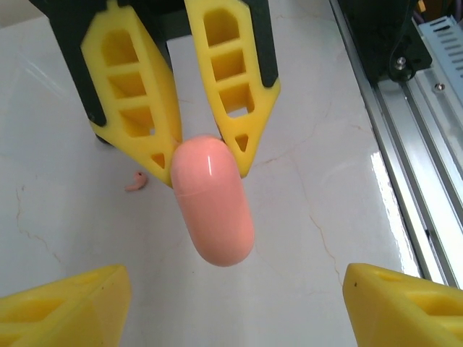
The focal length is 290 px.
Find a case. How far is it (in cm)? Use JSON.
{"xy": [213, 210], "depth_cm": 8.8}
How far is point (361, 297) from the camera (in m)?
0.080
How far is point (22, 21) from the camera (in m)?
0.650
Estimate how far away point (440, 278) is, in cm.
24.7
